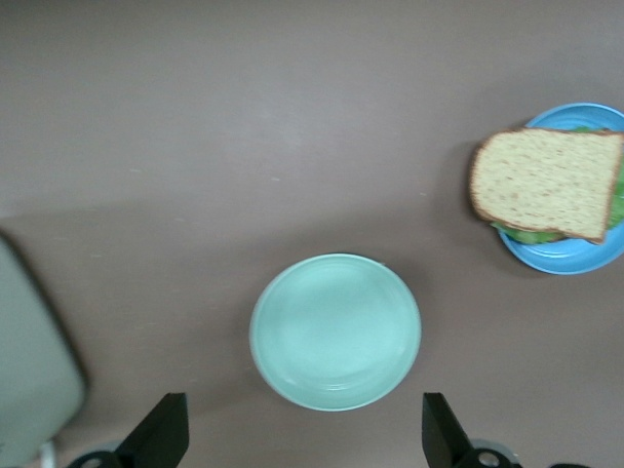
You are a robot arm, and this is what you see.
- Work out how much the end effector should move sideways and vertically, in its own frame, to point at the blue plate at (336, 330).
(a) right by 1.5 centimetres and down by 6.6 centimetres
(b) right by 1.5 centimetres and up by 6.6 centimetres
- a
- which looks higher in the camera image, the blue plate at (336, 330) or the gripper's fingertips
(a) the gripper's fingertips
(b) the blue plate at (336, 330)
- b
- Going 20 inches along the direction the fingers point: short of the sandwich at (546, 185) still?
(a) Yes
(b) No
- b
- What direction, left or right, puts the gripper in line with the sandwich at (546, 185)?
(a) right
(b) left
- a
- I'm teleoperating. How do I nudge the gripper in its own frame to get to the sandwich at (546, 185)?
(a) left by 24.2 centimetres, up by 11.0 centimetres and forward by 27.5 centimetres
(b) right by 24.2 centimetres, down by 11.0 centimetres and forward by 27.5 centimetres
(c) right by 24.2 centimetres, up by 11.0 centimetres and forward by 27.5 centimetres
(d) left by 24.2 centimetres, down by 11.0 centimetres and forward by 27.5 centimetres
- c
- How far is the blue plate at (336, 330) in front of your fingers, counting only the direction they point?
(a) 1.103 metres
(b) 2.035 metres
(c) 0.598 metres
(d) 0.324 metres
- d
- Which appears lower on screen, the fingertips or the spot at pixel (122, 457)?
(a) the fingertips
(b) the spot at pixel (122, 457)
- b
